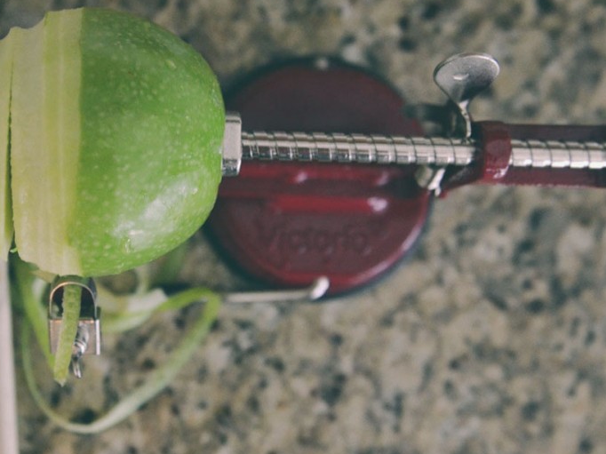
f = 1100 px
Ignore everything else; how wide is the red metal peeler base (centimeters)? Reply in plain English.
The red metal peeler base has a width of 8.5 cm.

